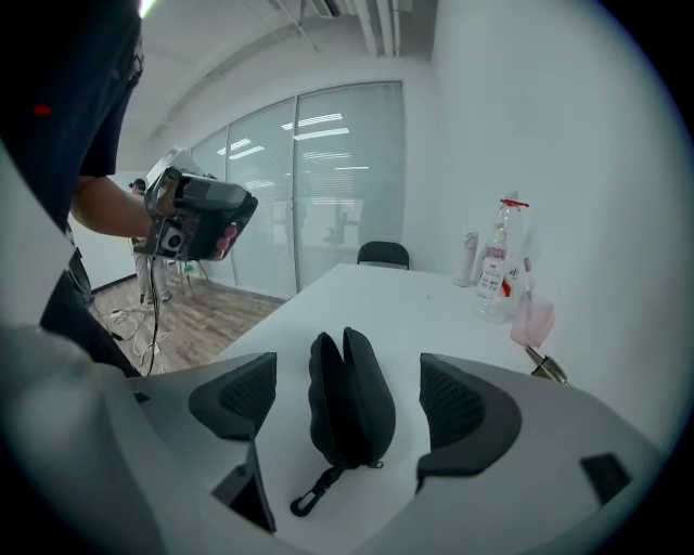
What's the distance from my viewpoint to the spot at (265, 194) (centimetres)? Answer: approximately 168.7 centimetres
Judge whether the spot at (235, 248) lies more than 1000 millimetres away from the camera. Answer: yes
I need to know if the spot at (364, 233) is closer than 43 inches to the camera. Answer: no
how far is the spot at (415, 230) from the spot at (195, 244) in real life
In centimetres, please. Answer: approximately 147.7 centimetres
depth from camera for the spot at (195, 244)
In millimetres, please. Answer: approximately 163 millimetres
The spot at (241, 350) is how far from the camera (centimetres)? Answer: approximately 25.1 centimetres
